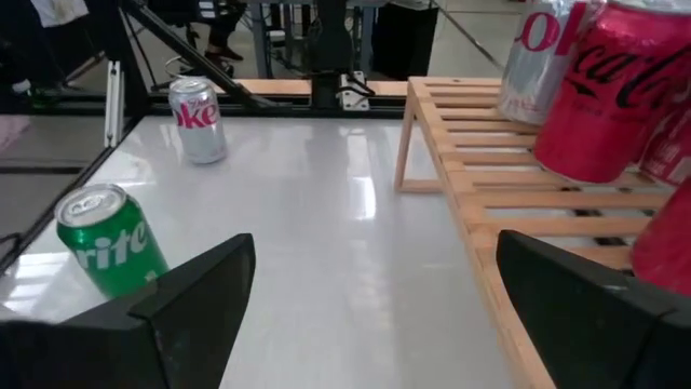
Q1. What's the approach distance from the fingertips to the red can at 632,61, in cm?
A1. 12.9

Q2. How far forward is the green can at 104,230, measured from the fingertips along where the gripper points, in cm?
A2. 17.2

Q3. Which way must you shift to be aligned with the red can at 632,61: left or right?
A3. right

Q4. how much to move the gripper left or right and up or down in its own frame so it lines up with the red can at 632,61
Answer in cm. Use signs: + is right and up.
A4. 16.3, 5.8

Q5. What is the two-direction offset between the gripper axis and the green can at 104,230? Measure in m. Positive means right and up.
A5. -0.218, -0.078

